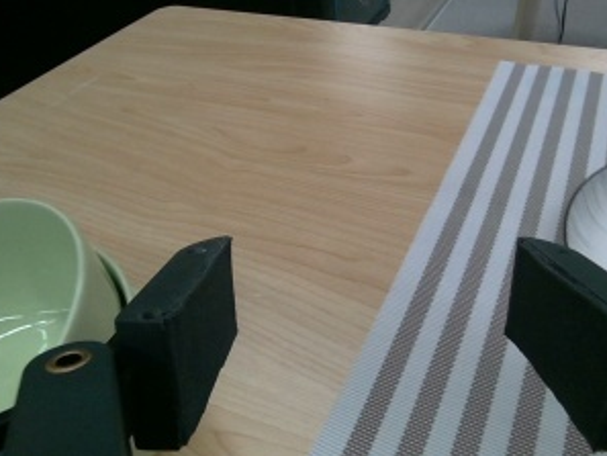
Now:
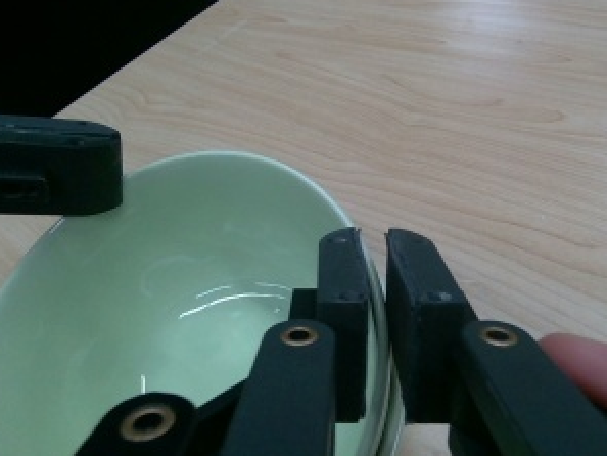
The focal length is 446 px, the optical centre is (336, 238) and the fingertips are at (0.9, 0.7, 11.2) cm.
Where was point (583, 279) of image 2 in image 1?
[345, 284]
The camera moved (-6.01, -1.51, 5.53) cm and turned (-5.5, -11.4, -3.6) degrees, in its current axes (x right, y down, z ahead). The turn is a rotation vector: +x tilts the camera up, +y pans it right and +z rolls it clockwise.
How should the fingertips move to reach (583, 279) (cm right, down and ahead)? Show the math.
Same point in image 1: (345, 284)
Lens distortion: small
With the camera's turn undone = (345, 284) rotated by (5.5, 11.4, 3.6) degrees = (433, 245)
Parallax in x = 433 - 583 = -150 px
Pixels from centre = 433 - 336 = 97 px
Depth = (focal length × move right - pixels from centre × move ahead) / parallax = (446 × (-6.01) - 97 × 5.53) / (-150) = (-2680.46 - 536.41) / (-150) = -3216.87 / (-150) = 21.4 cm
Right of the camera = (x - centre x) × depth / focal length = (583 - 336) × 21.4 / 446 = 11.9 cm
Down from the camera = (y - centre y) × depth / focal length = (279 - 238) × 21.4 / 446 = 2.0 cm
From the fingertips = (right, down, depth) - fingertips = (11.9, 2.0, 21.4) - (0.9, 0.7, 11.2) = (11.0, 1.3, 10.2) cm
Would the fingertips close on that exact spot? no
